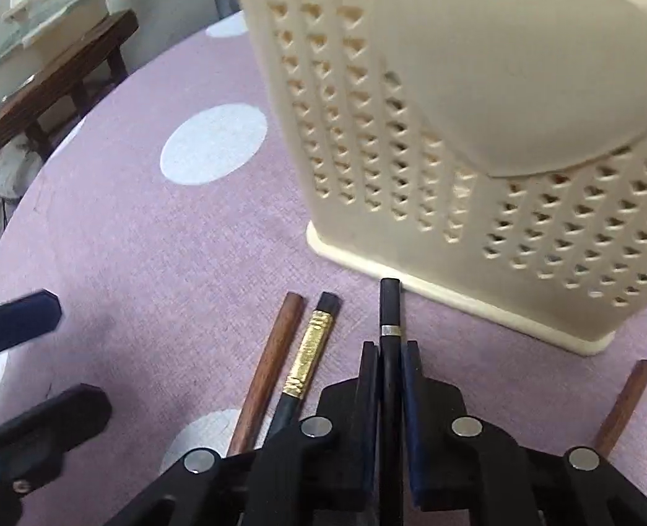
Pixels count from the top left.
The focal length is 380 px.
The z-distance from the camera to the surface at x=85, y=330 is 0.155 meters.
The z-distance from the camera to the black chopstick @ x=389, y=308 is 0.132 meters.
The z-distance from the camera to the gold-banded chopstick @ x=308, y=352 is 0.130 meters.
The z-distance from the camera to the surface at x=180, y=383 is 0.136 meters.
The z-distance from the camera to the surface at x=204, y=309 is 0.151 meters.
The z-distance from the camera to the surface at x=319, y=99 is 0.087 meters.
